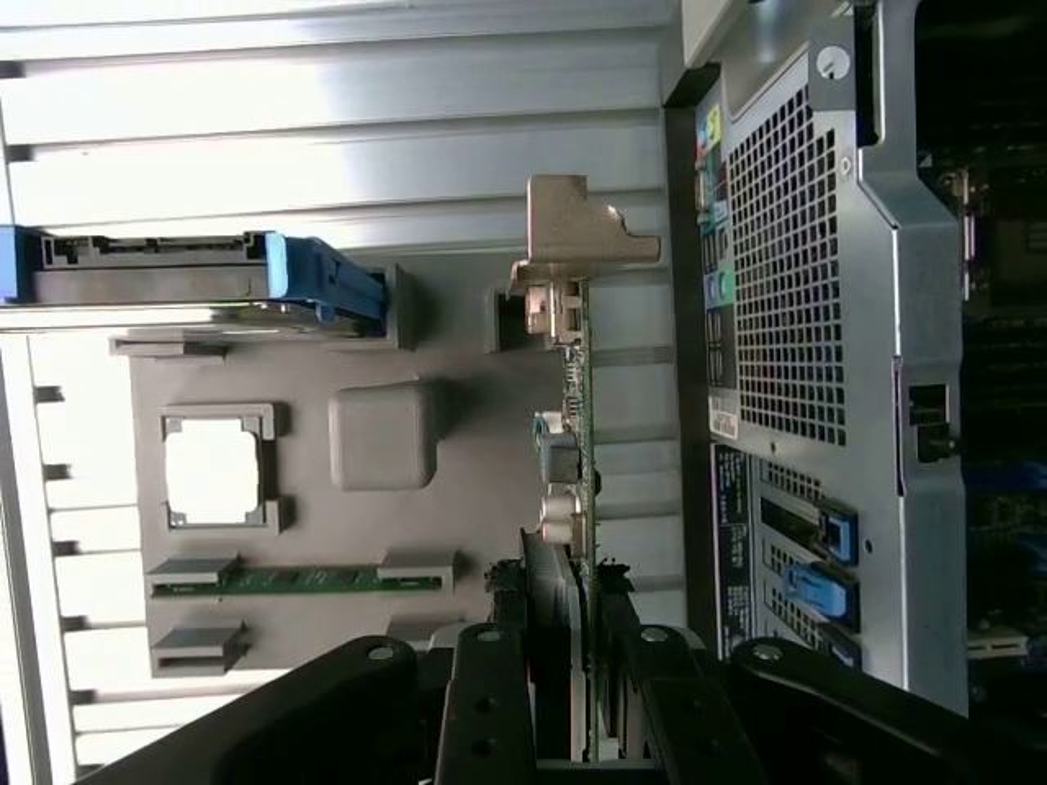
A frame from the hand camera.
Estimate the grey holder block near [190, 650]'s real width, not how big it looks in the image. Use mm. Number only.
24
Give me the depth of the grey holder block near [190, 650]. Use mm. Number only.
302
